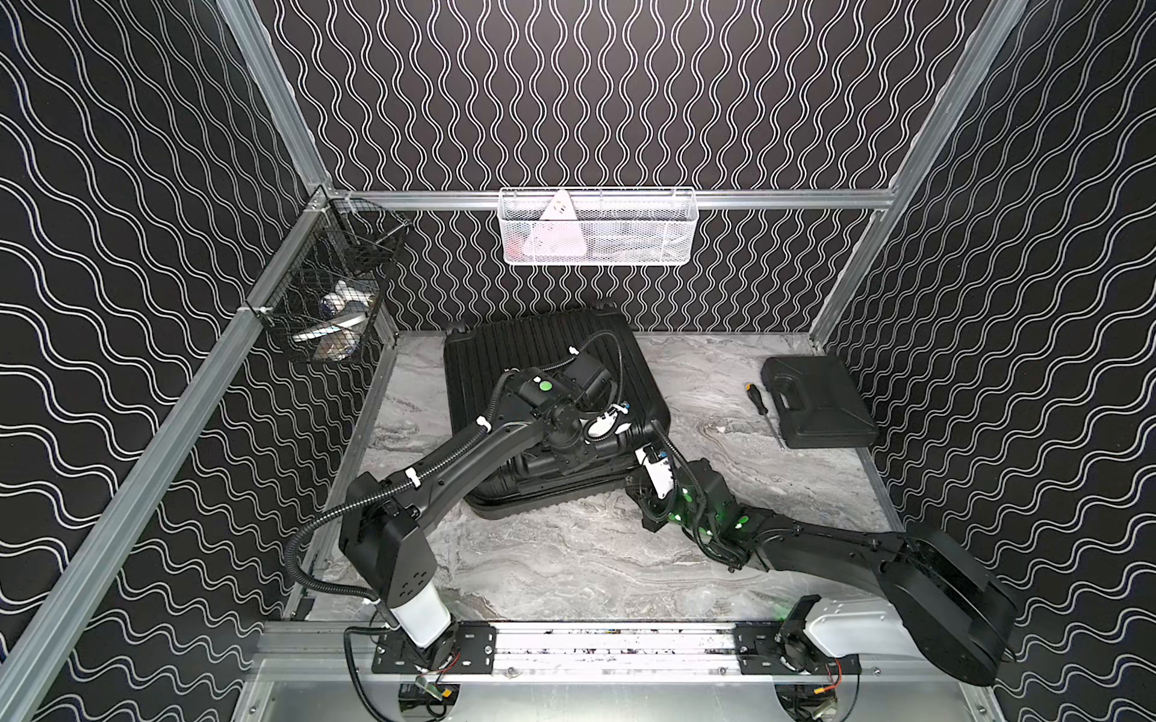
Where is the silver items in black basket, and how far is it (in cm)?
(343, 311), 87.3 cm
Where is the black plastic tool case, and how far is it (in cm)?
(817, 401), 102.0 cm
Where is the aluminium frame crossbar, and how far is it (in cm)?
(339, 198), 92.8 cm
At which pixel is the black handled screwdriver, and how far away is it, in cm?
(755, 394), 107.7 cm
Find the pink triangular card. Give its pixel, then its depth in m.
(558, 233), 0.885 m
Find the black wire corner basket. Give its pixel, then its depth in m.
(321, 301), 0.856 m
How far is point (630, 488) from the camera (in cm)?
84.5
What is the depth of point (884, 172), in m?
0.93
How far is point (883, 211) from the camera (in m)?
0.96
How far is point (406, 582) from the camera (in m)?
0.46
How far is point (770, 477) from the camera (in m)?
0.96
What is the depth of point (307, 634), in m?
0.79
